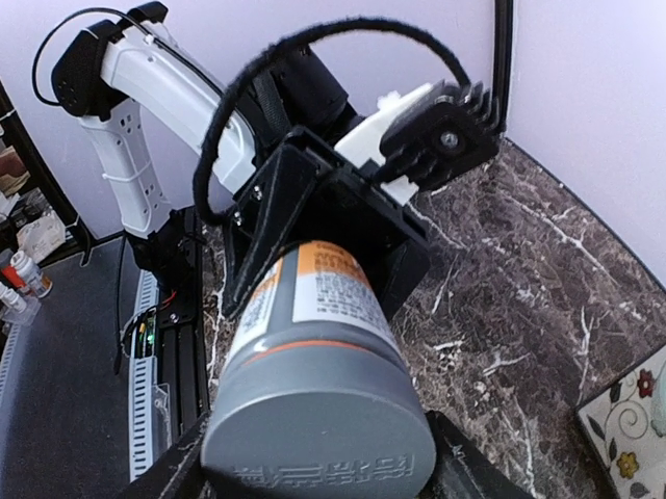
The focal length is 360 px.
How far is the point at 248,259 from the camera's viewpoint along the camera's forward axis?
5.56 inches

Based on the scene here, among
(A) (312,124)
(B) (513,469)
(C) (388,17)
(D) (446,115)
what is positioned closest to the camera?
(D) (446,115)

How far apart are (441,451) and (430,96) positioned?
127mm

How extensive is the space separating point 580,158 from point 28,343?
1149 millimetres

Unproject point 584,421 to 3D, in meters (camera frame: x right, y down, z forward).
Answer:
(0.298, 0.196, 0.299)

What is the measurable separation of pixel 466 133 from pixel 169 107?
25.0 cm

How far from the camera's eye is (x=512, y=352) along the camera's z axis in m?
0.398

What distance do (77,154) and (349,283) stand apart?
71.0cm

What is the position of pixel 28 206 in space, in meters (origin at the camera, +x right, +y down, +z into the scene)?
(-0.959, -0.143, 0.880)

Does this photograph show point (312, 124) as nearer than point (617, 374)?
Yes

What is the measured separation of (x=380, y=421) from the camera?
6.2 cm

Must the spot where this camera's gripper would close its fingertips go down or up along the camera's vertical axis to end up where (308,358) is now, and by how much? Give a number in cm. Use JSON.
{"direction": "up", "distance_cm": 3.0}

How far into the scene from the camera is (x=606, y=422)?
0.293 meters

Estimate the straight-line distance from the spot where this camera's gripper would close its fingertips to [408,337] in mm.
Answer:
374

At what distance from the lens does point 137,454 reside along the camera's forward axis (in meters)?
0.370

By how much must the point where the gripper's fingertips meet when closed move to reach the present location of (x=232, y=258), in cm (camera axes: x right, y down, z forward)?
(-4.3, -4.8, 7.3)

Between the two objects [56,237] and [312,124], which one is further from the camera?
[56,237]

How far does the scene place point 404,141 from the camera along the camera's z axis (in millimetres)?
146

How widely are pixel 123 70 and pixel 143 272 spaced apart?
1.442ft

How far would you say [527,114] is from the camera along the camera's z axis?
0.664m

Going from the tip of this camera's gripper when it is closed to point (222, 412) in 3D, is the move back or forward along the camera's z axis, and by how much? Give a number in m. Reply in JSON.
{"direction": "back", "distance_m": 0.030}

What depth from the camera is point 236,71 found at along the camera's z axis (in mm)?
570

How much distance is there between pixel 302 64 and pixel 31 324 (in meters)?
0.745

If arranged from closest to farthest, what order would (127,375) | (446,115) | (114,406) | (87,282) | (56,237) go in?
(446,115) < (114,406) < (127,375) < (87,282) < (56,237)

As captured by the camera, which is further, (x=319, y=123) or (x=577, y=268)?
(x=577, y=268)

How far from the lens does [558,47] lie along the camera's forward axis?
1.626 ft

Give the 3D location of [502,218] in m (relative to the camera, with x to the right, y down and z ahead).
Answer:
(0.308, -0.054, 0.561)
